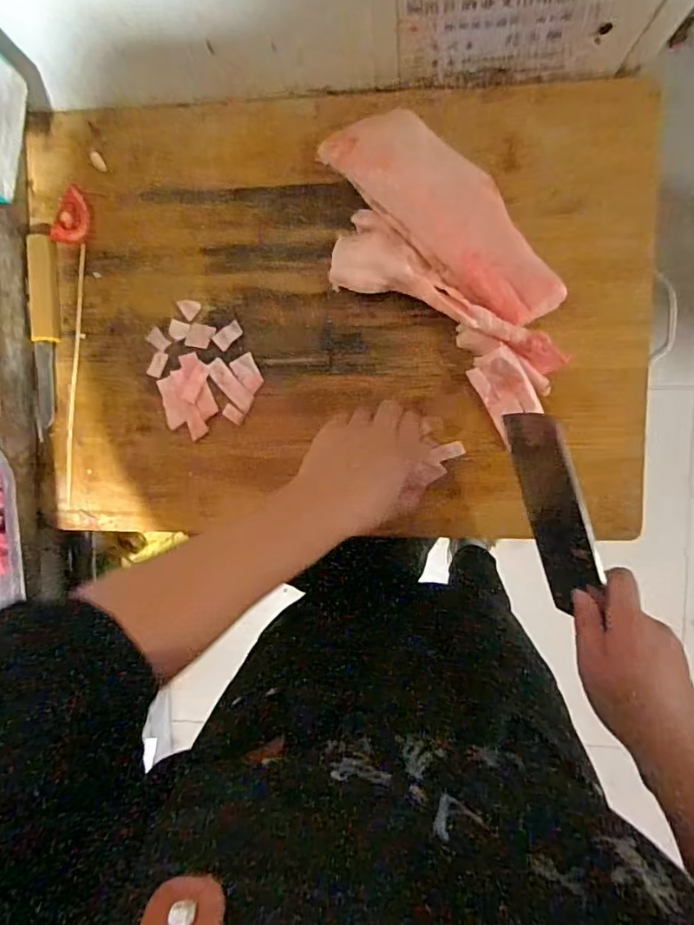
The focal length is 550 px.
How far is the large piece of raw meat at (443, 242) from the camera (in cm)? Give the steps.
Edge pixels: (317, 156), (563, 359)
Physical size across the line of sight: about 26.7 cm
Size in pixels = sqrt((563 - 317)^2 + (359 - 156)^2) = 319 px
Distance = focal length * physical size / size in pixels = 550 * 26.7 / 319 = 46.0 cm
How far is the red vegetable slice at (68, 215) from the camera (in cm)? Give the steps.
Edge pixels: (78, 188), (57, 243)
Physical size across the line of sight: about 5.3 cm
Size in pixels = sqrt((78 - 57)^2 + (243 - 188)^2) = 59 px
Distance = focal length * physical size / size in pixels = 550 * 5.3 / 59 = 49.4 cm
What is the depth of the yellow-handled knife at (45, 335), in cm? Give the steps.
Edge pixels: (40, 234), (50, 429)
Physical size across the line of sight: about 18.5 cm
Size in pixels = sqrt((50 - 40)^2 + (429 - 234)^2) = 195 px
Distance = focal length * physical size / size in pixels = 550 * 18.5 / 195 = 52.2 cm
